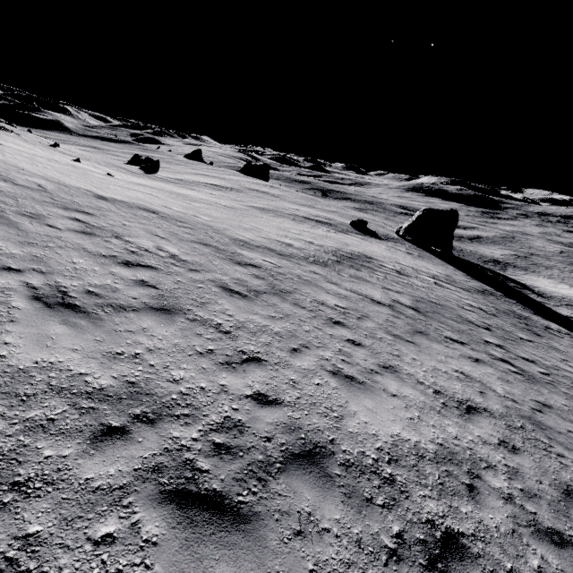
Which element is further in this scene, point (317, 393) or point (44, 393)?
point (317, 393)

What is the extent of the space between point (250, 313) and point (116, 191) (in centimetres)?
1277

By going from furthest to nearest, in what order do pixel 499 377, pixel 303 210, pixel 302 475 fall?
pixel 303 210 > pixel 499 377 > pixel 302 475

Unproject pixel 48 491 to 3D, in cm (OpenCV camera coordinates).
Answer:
(-237, 204, 286)

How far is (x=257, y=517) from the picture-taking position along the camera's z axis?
3.44m

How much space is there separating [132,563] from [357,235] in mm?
34642

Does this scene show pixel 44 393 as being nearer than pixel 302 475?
Yes

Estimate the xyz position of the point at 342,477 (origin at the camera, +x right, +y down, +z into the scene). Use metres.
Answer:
(0.85, 2.90, 4.35)

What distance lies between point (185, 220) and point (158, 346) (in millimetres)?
10603

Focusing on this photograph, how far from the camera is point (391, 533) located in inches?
154

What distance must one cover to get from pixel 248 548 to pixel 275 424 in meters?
1.72

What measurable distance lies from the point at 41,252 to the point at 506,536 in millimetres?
10247

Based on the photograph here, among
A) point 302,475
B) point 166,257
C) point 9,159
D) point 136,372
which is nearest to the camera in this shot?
point 302,475

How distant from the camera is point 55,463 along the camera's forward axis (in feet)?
10.1

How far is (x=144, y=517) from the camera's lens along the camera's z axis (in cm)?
298

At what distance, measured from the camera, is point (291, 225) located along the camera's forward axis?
27.1 metres

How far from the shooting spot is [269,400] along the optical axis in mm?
5152

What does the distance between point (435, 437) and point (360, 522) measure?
9.69ft

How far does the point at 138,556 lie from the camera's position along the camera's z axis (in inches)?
107

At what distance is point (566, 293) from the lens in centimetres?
6288

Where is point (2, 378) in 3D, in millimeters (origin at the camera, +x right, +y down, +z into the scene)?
(-3558, 1149, 3586)

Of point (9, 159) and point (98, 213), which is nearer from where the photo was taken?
point (98, 213)

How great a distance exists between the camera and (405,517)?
4172 millimetres
